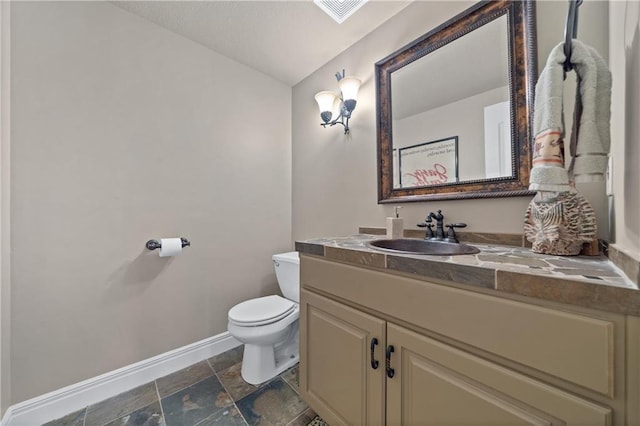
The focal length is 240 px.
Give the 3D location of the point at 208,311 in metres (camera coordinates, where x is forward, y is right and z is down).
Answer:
(1.77, -0.83, 0.73)

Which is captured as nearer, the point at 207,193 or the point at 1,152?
the point at 1,152

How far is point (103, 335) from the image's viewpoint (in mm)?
1367

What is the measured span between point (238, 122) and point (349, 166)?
97cm

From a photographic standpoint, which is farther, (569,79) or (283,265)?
(283,265)

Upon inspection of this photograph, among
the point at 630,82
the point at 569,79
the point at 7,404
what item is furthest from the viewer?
the point at 7,404

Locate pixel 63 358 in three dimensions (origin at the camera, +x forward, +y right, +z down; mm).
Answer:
(1259, -1356, 769)

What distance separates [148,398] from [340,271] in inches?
54.2

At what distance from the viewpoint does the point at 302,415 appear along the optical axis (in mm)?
1231

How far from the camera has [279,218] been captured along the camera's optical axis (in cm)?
218

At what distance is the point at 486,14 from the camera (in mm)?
1130

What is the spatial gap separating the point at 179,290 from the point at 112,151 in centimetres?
96

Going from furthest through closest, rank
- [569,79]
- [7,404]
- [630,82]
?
[7,404] > [569,79] > [630,82]

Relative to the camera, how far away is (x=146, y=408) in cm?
128

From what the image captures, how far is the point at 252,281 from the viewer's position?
1990 millimetres

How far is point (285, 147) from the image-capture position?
2207 mm

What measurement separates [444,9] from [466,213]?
3.58 ft

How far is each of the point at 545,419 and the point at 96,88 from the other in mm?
2286

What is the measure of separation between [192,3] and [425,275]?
1900mm

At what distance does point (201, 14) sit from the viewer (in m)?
1.47

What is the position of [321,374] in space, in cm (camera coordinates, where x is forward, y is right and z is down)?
(109, 1, 74)

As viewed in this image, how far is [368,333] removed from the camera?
899 millimetres

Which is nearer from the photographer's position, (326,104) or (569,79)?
(569,79)
